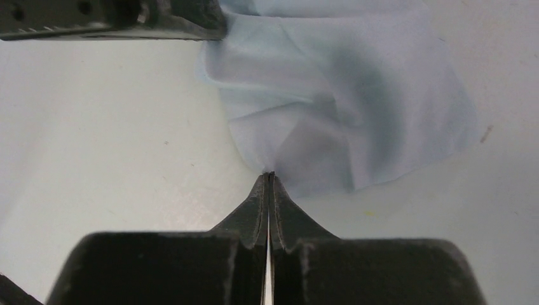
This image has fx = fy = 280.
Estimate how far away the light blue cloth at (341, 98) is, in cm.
15.1
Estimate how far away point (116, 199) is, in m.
0.162
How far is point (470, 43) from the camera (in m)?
0.142
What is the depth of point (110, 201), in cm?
16.2
